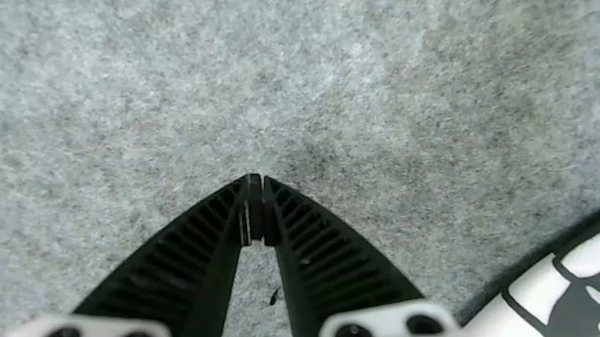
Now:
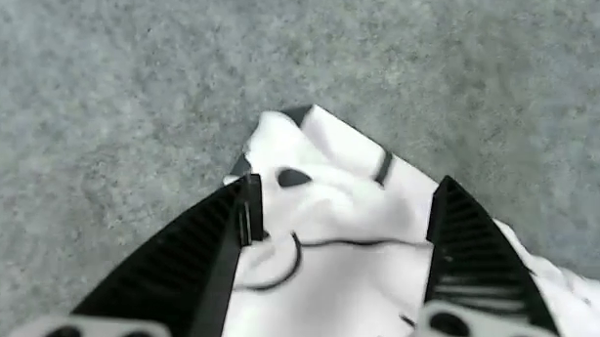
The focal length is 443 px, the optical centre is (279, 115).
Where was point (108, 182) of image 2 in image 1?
[332, 134]
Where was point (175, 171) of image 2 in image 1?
[407, 120]
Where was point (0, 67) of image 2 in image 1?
[212, 11]
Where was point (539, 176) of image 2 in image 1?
out of view
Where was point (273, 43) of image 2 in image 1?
out of view
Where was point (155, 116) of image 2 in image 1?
[388, 58]
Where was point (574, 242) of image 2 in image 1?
out of view
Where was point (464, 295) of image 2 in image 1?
on the gripper
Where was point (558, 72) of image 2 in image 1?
out of view
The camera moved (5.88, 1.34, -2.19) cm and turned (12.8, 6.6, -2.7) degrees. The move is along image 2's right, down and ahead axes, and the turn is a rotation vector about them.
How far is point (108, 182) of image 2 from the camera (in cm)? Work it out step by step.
Match in image 1: (332, 134)
Lens distortion: small
Corrected for the turn = (332, 134) rotated by (-12.8, -6.6, 2.7) degrees = (278, 237)
Shift in x = 278 − 108 = 170 px
Pixels from centre = 278 − 279 = -1 px
Depth = (focal length × move right − pixels from centre × move ahead) ÷ shift = (443 × 5.88 − (-1) × (-2.19)) ÷ 170 = (2604.84 − 2.19) ÷ 170 = 2602.65 ÷ 170 = 15.3 cm
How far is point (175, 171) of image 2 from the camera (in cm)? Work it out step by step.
Match in image 1: (407, 120)
Lens distortion: small
Corrected for the turn = (407, 120) rotated by (-12.8, -6.6, 2.7) degrees = (353, 224)
Shift in x = 353 − 175 = 178 px
Pixels from centre = 353 − 279 = 74 px
Depth = (focal length × move right − pixels from centre × move ahead) ÷ shift = (443 × 5.88 − 74 × (-2.19)) ÷ 178 = (2604.84 − (-162.06)) ÷ 178 = 2766.9 ÷ 178 = 15.5 cm
